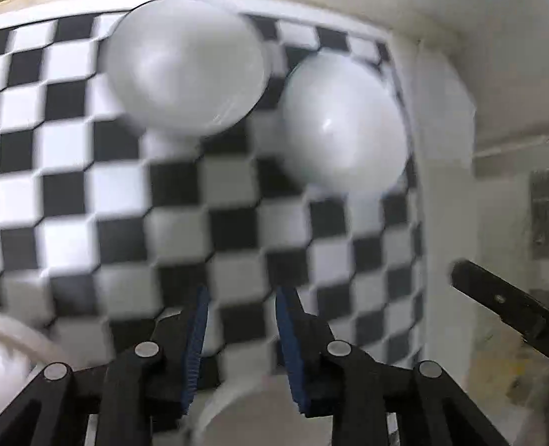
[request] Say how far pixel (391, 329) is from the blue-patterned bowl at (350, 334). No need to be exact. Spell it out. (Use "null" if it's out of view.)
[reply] null
[request] Next, the distance between pixel (289, 53) and the checkered cloth at (36, 170). No need to be exact. Spell it out. (Use "null" if it's out of view.)
[reply] Twenty-five centimetres
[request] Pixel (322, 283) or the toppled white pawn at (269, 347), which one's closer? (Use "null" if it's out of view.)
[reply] null
